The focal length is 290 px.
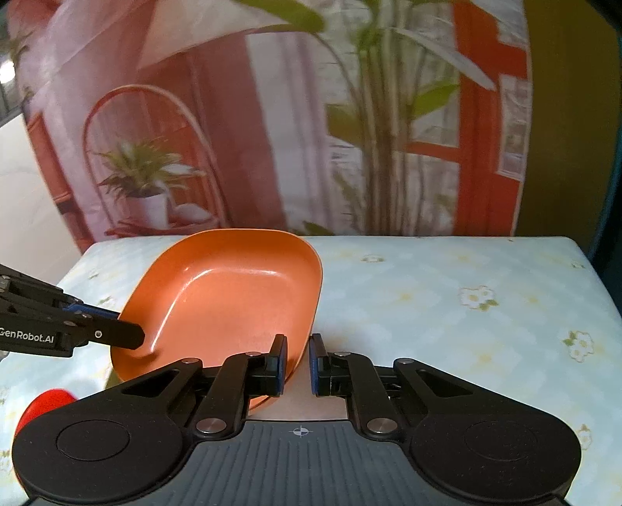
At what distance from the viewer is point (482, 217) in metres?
0.361

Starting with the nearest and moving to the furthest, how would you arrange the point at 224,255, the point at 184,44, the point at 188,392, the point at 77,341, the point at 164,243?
1. the point at 188,392
2. the point at 77,341
3. the point at 224,255
4. the point at 184,44
5. the point at 164,243

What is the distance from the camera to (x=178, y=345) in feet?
0.577

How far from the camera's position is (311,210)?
47.0cm

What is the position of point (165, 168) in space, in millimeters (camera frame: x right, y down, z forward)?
(-253, -197, 493)

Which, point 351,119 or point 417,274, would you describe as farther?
point 351,119

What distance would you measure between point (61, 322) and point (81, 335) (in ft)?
0.056

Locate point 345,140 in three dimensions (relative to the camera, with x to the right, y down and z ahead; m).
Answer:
(0.065, -0.182, 0.373)

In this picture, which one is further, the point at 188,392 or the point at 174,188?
the point at 174,188

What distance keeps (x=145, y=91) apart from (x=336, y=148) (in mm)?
354

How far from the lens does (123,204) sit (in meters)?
0.593

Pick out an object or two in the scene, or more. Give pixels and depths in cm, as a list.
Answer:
- table [447,311]: 26.2 cm
- orange rounded-rectangle plate [233,300]: 19.6 cm

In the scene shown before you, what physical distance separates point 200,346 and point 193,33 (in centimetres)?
43.7

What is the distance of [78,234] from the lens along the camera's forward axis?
74.1 cm

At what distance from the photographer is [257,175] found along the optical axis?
0.458 metres

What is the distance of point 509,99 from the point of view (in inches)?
9.74

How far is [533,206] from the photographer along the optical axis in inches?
12.57

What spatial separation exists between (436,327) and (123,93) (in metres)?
0.621
